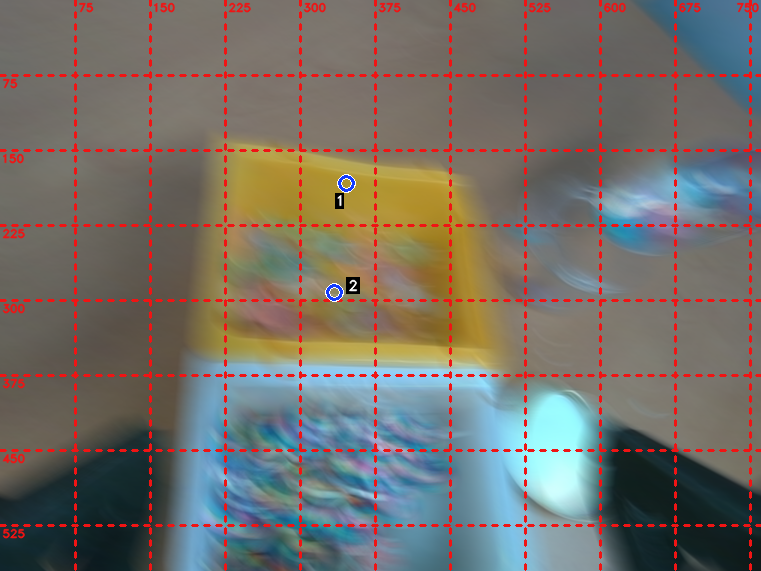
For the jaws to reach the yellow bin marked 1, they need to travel 1 in left, 0 in up and 8 in forward.
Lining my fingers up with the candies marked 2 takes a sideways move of 1 in left.
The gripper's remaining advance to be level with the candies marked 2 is 8 in.
